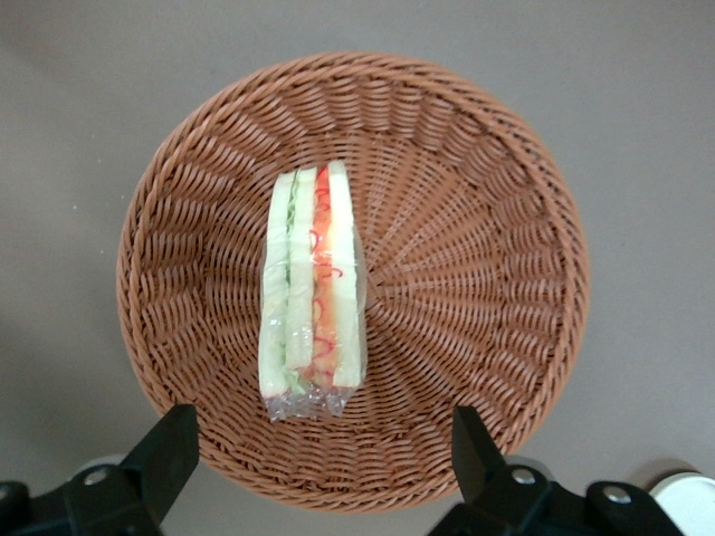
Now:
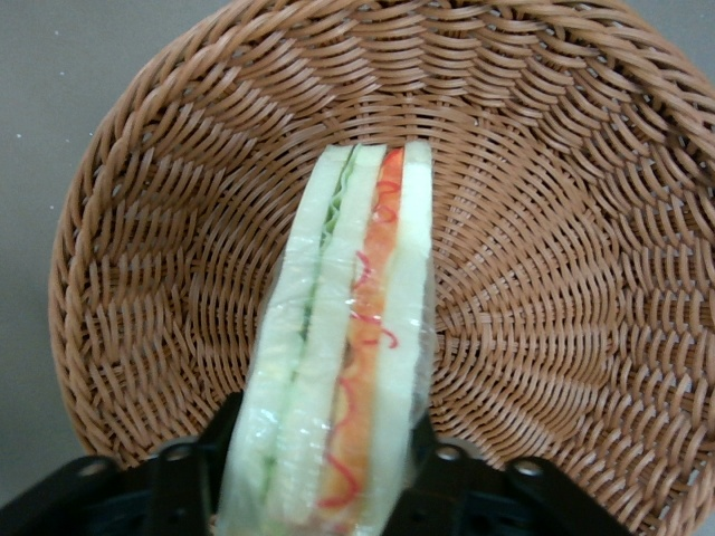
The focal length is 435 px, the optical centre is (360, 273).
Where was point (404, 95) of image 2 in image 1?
[324, 133]
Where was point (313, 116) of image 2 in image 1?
[268, 158]
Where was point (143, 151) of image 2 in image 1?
[165, 197]
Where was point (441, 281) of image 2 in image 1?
[372, 249]
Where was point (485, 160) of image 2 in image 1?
[384, 164]
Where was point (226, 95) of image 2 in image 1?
[211, 154]
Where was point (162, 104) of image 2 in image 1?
[173, 166]
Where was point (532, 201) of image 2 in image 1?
[420, 185]
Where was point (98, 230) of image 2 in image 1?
[143, 252]
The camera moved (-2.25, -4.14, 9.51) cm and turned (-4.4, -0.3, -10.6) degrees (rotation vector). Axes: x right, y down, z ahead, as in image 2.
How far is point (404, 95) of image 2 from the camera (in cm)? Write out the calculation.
Match in image 1: (324, 133)
Lens distortion: small
With the camera's turn undone = (324, 133) rotated by (4.4, 0.3, 10.6) degrees = (356, 91)
Parallax in x = 356 - 404 = -48 px
Pixels from centre = 356 - 360 = -4 px
Depth = (focal length * move right - pixels from centre * move ahead) / parallax = (435 * (-2.25) - (-4) * 9.51) / (-48) = (-978.75 - (-38.04)) / (-48) = -940.71 / (-48) = 19.6 cm
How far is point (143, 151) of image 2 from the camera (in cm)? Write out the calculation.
Match in image 1: (165, 197)
Lens distortion: small
With the camera's turn undone = (165, 197) rotated by (4.4, 0.3, 10.6) degrees = (185, 127)
Parallax in x = 185 - 143 = 42 px
Pixels from centre = 185 - 360 = -175 px
Depth = (focal length * move right - pixels from centre * move ahead) / parallax = (435 * (-2.25) - (-175) * 9.51) / 42 = (-978.75 - (-1664.25)) / 42 = 685.5 / 42 = 16.3 cm
